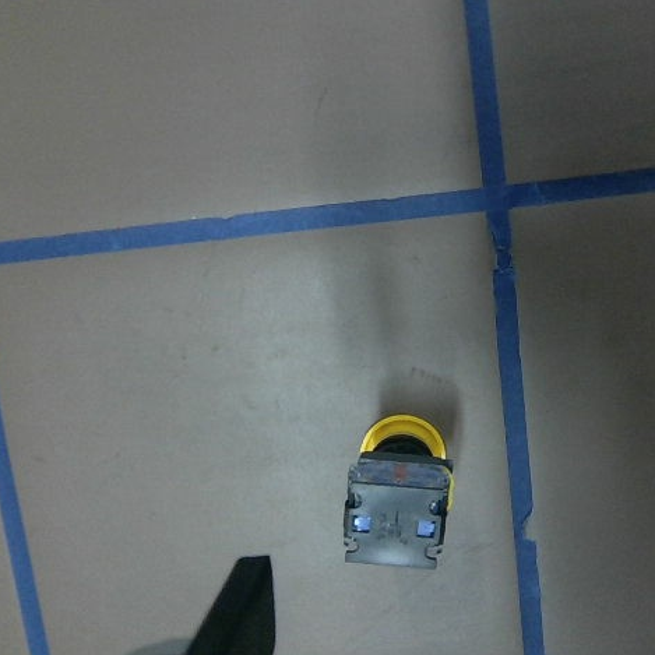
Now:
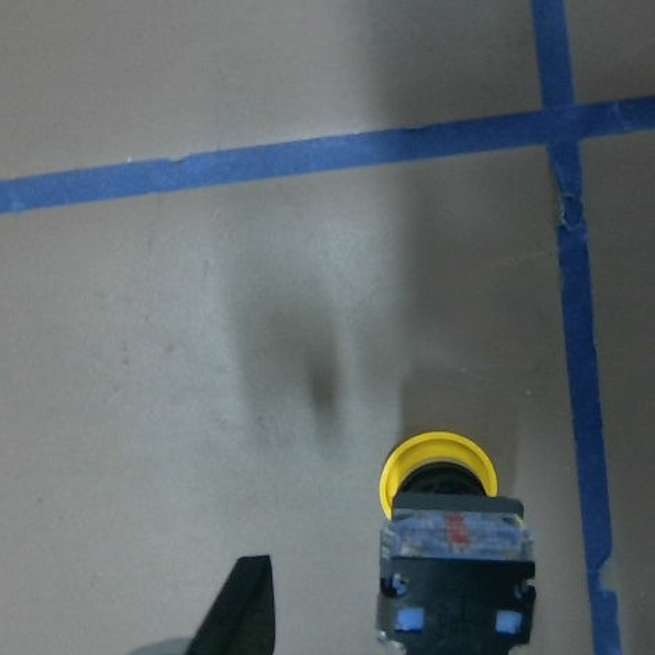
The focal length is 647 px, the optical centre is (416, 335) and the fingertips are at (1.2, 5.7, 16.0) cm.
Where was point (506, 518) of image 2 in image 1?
[435, 467]
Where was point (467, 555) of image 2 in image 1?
[401, 484]
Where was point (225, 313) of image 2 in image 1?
[255, 325]
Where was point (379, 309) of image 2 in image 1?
[363, 325]
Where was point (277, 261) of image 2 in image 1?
[292, 290]
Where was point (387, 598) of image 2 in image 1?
[348, 509]
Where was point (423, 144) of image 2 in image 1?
[398, 210]
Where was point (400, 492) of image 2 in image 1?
[370, 452]
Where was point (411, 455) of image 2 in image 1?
[383, 430]
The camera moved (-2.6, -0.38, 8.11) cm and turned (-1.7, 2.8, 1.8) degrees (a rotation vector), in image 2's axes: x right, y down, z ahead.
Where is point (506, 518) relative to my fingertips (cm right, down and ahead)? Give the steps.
Match in image 1: (435, 467)
Lens distortion: small
Corrected for the turn = (435, 467) rotated by (1.7, -2.8, -1.8) degrees = (407, 447)
Parallax in x = 407 - 506 = -99 px
Pixels from centre = 407 - 416 = -9 px
Depth = (focal length * move right - pixels from centre * move ahead) / parallax = (647 * (-2.6) - (-9) * 8.11) / (-99) = (-1682.2 - (-72.99)) / (-99) = -1609.21 / (-99) = 16.3 cm
Right of the camera = (x - centre x) * depth / focal length = (506 - 416) * 16.3 / 647 = 2.3 cm
Down from the camera = (y - centre y) * depth / focal length = (518 - 335) * 16.3 / 647 = 4.6 cm
Offset = (right, down, depth) - fingertips = (2.3, 4.6, 16.3) - (1.2, 5.7, 16.0) = (1.1, -1.1, 0.3) cm
Between the fingers? maybe
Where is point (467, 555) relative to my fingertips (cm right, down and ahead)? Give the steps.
Match in image 1: (401, 484)
Lens distortion: small
Corrected for the turn = (401, 484) rotated by (1.7, -2.8, -1.8) degrees = (374, 465)
Parallax in x = 374 - 467 = -93 px
Pixels from centre = 374 - 416 = -42 px
Depth = (focal length * move right - pixels from centre * move ahead) / parallax = (647 * (-2.6) - (-42) * 8.11) / (-93) = (-1682.2 - (-340.62)) / (-93) = -1341.58 / (-93) = 14.4 cm
Right of the camera = (x - centre x) * depth / focal length = (467 - 416) * 14.4 / 647 = 1.1 cm
Down from the camera = (y - centre y) * depth / focal length = (555 - 335) * 14.4 / 647 = 4.9 cm
Offset = (right, down, depth) - fingertips = (1.1, 4.9, 14.4) - (1.2, 5.7, 16.0) = (-0.1, -0.8, -1.6) cm
Between the fingers? maybe
